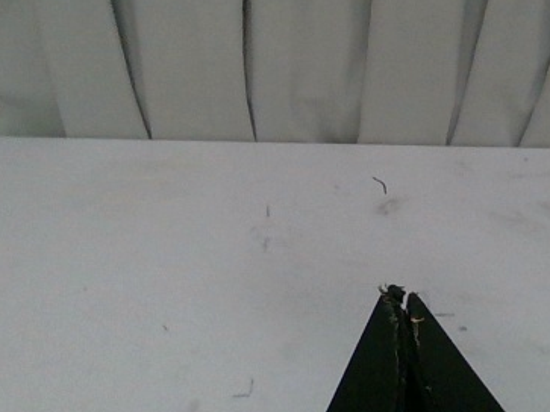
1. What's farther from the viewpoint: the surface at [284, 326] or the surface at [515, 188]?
surface at [515, 188]
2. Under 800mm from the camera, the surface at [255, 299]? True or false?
True
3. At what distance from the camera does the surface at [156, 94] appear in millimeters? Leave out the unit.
664
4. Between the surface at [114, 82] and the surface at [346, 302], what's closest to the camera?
surface at [346, 302]
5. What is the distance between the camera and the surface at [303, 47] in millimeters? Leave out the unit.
616
